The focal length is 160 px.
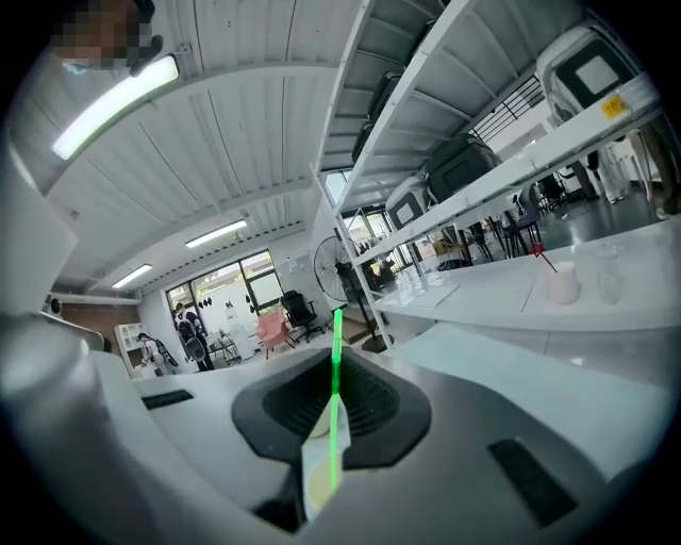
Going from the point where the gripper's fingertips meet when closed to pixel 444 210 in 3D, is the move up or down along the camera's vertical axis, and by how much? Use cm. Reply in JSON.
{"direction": "up", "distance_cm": 24.4}

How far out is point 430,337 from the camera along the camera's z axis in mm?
457

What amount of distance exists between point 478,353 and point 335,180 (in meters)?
6.01

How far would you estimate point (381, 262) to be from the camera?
4.72 metres

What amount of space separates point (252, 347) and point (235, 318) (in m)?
0.85

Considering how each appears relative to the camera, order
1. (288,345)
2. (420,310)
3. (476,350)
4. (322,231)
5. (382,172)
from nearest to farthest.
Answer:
1. (476,350)
2. (420,310)
3. (382,172)
4. (288,345)
5. (322,231)

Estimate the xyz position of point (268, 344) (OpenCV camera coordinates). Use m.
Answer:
(-1.429, 1.498, 2.883)

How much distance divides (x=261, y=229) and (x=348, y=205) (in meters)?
3.49

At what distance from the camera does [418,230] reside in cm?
58.4

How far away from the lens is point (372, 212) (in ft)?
17.44

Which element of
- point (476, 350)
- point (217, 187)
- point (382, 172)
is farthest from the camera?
point (217, 187)

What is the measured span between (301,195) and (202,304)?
399.7 cm

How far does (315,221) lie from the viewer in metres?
4.61

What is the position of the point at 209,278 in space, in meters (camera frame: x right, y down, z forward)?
(-3.690, 0.255, 3.784)

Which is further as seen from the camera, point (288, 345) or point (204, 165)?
point (288, 345)

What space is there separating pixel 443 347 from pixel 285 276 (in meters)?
3.91

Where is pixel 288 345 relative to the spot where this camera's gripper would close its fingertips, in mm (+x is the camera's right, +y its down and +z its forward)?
(-1127, 1626, 3155)

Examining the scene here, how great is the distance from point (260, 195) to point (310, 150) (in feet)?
3.71

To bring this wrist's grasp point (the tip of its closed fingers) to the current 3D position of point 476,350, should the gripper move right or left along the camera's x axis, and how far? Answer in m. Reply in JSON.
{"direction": "right", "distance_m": 0.337}

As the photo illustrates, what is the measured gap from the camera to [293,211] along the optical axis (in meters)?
3.81

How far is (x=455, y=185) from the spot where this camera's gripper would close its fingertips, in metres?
0.74

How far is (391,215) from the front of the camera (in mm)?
916

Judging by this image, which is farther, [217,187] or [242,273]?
[242,273]

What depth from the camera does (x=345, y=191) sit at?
96.8 centimetres

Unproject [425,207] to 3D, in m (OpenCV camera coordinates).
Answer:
(0.401, -0.296, 0.683)

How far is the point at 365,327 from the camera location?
7.877 ft

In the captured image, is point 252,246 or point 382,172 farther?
point 252,246
